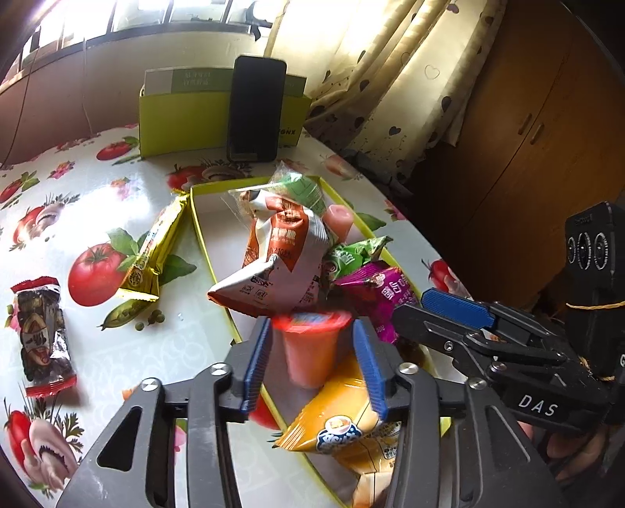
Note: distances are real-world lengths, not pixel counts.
> Distance, the spot at (266, 232) to the spot at (197, 121)?
I'd say 24.8cm.
> Distance, the spot at (329, 159) to the spot at (294, 273)?
I'd say 31.3cm.
> Distance, the spot at (192, 342) to the spot at (332, 467)?
I'd say 12.3cm.
> Depth to the spot at (329, 159), please.
I'd estimate 39.1cm.
> Can you tell how far the spot at (197, 121) is from the camera?
26.7cm from the camera.
